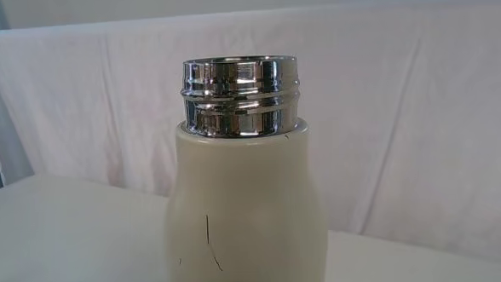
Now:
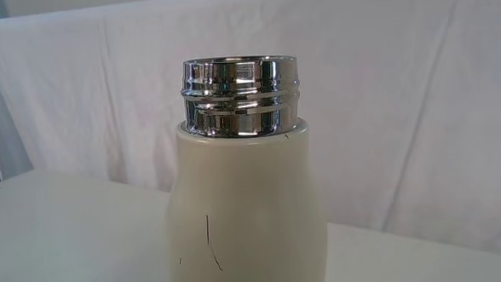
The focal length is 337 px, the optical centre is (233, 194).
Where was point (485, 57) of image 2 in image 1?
[447, 83]
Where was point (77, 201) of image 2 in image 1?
[80, 205]
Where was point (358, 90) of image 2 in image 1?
[339, 108]
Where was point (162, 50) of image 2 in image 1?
[160, 65]
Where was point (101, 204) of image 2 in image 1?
[103, 208]
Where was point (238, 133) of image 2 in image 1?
moved
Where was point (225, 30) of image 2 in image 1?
[219, 49]
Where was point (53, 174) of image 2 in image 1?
[55, 178]
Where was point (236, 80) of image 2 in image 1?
moved
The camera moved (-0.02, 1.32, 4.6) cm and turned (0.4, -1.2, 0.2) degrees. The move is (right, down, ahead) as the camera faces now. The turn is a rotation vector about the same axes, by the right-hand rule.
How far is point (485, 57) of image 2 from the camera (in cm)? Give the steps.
Match in image 1: (447, 83)
Lens distortion: small
Corrected for the turn = (447, 83) rotated by (-0.4, 1.2, -0.2) degrees = (456, 83)
Shift in x = 456 - 485 = -29 px
Pixels from centre = 456 - 233 = 223 px
Depth = (focal length × move right - pixels from centre × move ahead) / shift = (337 × (-0.02) - 223 × 4.6) / (-29) = (-6.74 - 1025.8) / (-29) = -1032.54 / (-29) = 35.6 cm
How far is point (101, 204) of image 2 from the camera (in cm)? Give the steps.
Match in image 1: (103, 208)
Lens distortion: small
Corrected for the turn = (103, 208) rotated by (-0.4, 1.2, -0.2) degrees = (111, 211)
Shift in x = 111 - 101 = 10 px
Pixels from centre = 111 - 233 = -122 px
Depth = (focal length × move right - pixels from centre × move ahead) / shift = (337 × (-0.02) - (-122) × 4.6) / 10 = (-6.74 - (-561.2)) / 10 = 554.46 / 10 = 55.4 cm
